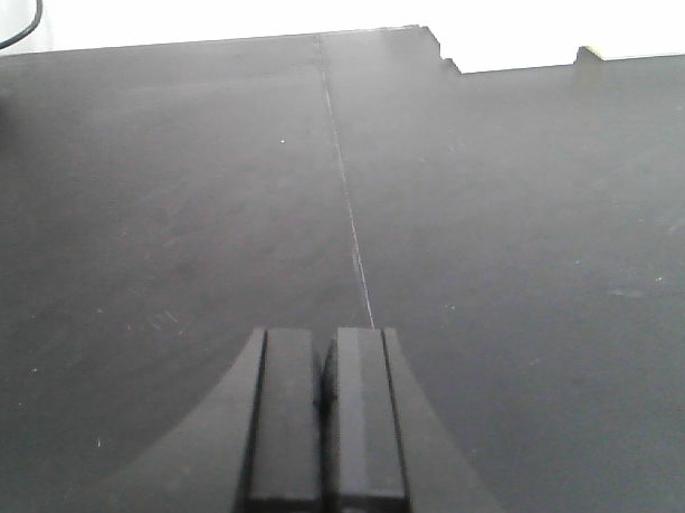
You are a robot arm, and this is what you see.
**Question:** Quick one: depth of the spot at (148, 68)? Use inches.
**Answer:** I'd say 26.3 in.

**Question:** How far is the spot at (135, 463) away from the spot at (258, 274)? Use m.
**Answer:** Somewhere around 0.280 m.

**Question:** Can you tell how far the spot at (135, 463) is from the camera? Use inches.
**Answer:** That's 2.9 in.

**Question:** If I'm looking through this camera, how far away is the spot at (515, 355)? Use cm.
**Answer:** Close to 29.1 cm.

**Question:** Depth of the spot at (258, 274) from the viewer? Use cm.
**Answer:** Approximately 35.1 cm.

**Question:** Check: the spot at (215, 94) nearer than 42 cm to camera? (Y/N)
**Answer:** N

